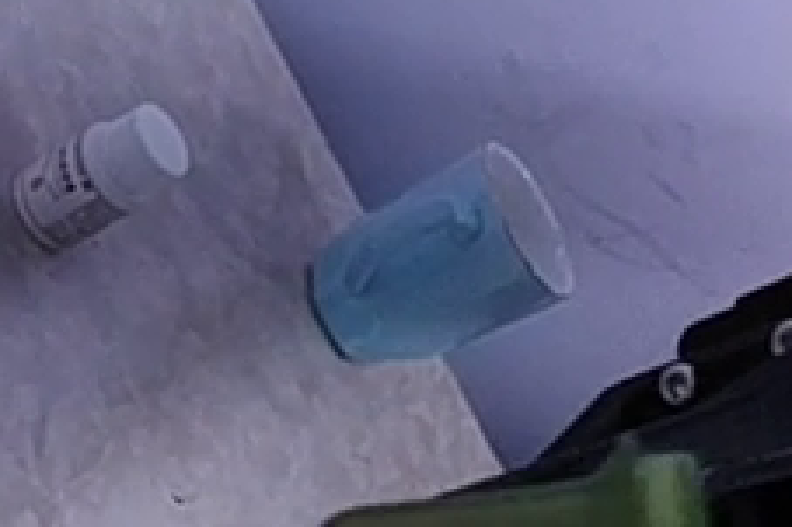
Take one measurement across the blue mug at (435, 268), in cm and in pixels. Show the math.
Real span: about 7.9 cm
Edge pixels: (399, 196), (473, 342)
Apparent span = sqrt((473 - 399)^2 + (342 - 196)^2) = 164 px
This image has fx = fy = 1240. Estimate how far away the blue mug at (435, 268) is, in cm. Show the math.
Depth = focal length * real span / apparent span = 1240 * 7.9 / 164 = 59.7 cm
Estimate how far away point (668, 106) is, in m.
0.733
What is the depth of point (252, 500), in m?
0.466
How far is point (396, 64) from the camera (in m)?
0.780
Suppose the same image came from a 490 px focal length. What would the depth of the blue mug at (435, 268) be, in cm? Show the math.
Depth = focal length * real span / apparent span = 490 * 7.9 / 164 = 23.6 cm
